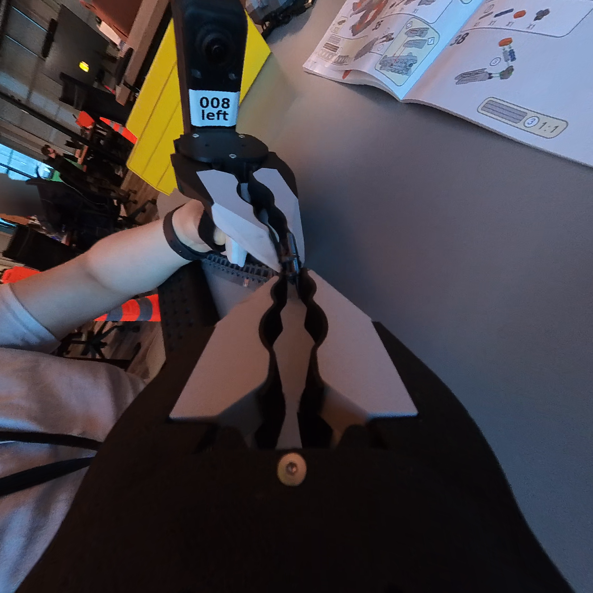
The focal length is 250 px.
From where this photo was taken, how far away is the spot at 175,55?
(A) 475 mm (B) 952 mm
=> (A)
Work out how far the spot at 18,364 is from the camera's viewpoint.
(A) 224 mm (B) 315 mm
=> (B)
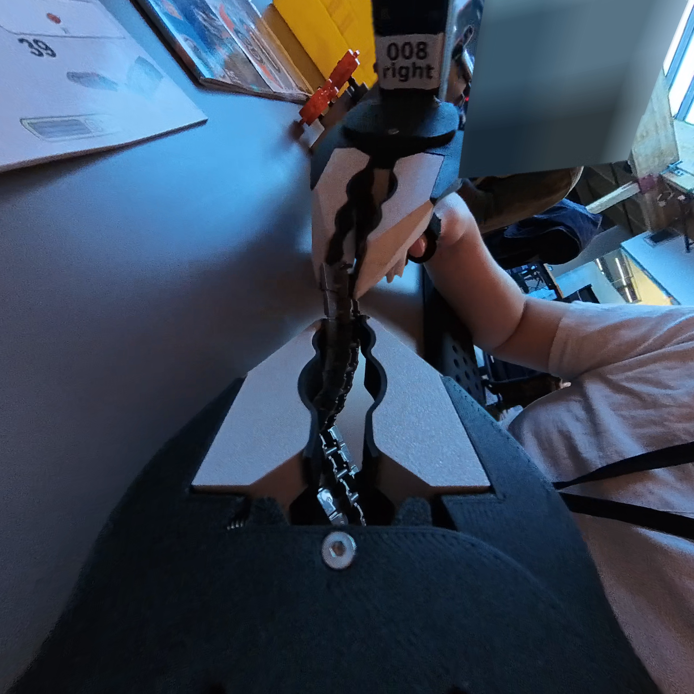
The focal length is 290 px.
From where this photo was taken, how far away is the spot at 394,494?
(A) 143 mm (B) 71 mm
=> (B)
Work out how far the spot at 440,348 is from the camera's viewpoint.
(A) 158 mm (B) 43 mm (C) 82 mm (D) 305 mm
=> (D)
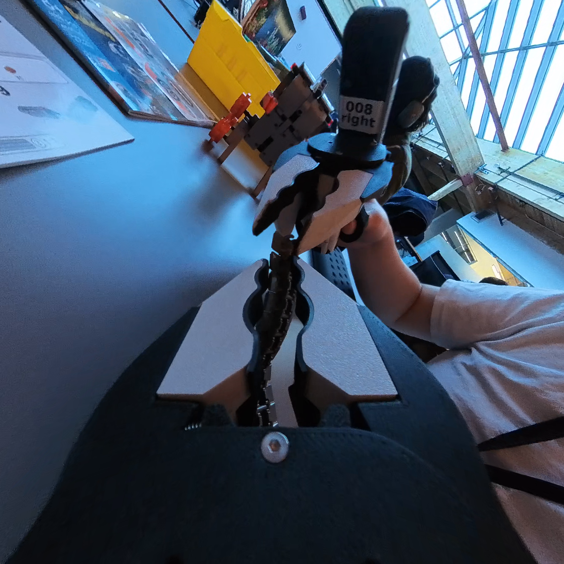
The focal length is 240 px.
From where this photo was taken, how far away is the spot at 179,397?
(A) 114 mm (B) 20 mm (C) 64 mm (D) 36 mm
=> (C)
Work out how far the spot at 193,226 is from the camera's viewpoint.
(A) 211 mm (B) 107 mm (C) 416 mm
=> (A)
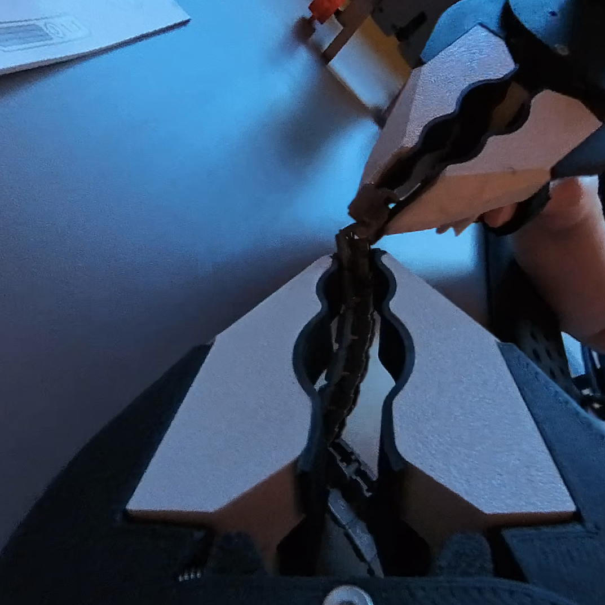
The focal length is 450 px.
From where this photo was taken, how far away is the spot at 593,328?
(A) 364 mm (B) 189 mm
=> (A)
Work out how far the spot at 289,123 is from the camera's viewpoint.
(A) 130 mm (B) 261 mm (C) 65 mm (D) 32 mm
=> (B)
